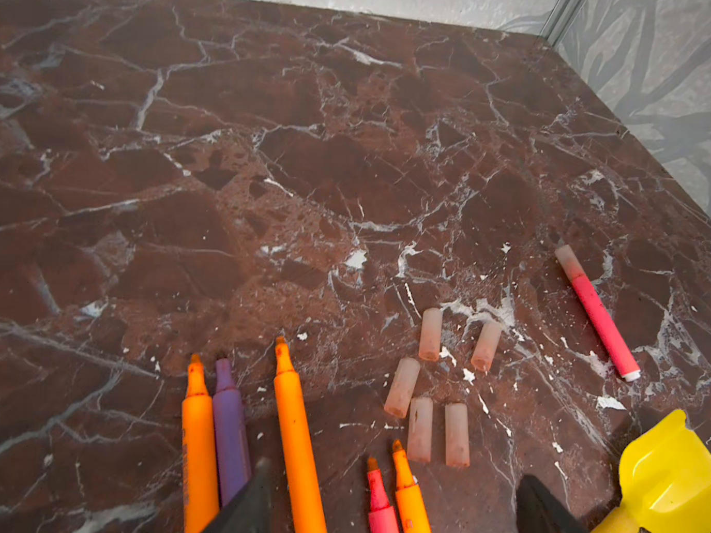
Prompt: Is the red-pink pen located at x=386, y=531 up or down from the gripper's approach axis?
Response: Down

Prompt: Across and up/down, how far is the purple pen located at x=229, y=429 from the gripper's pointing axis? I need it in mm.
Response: 88 mm to the left, 57 mm down

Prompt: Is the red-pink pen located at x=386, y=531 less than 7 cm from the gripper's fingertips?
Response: No

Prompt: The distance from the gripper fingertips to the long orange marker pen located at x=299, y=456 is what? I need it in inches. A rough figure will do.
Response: 5 in

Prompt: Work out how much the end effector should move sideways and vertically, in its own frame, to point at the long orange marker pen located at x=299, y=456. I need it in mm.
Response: 51 mm to the left, 73 mm down

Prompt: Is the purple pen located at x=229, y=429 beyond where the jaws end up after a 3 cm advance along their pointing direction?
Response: Yes

